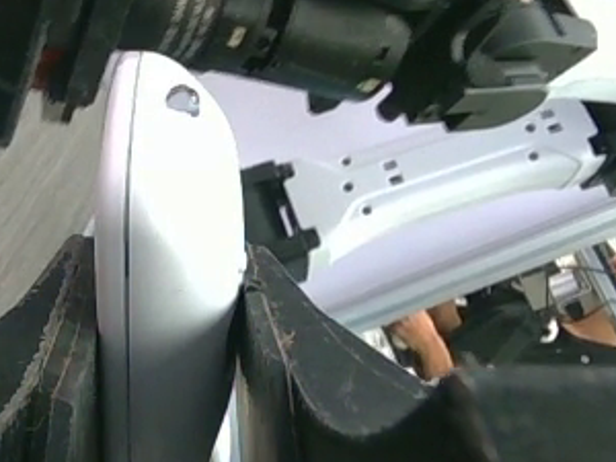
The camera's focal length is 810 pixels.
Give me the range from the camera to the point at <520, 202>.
83.4 cm
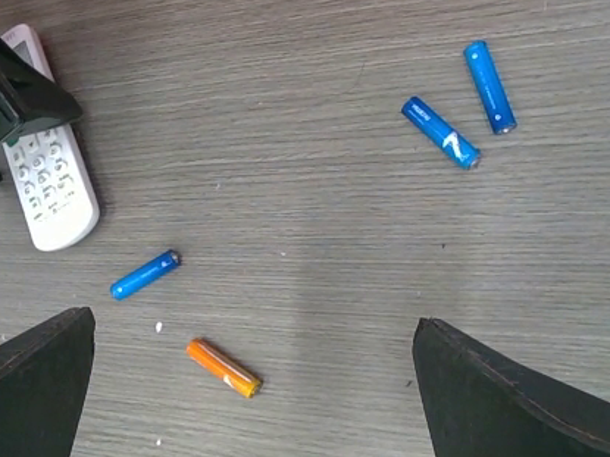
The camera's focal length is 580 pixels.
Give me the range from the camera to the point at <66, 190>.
31.2 cm
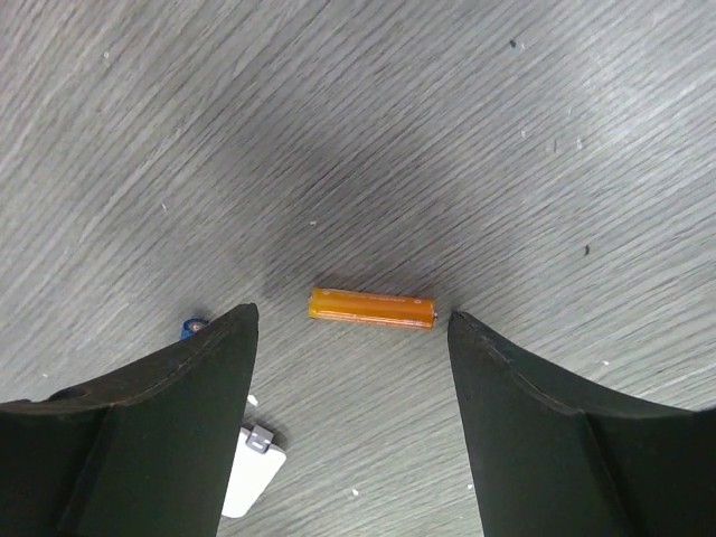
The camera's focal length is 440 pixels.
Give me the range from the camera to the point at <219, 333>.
11.8 cm
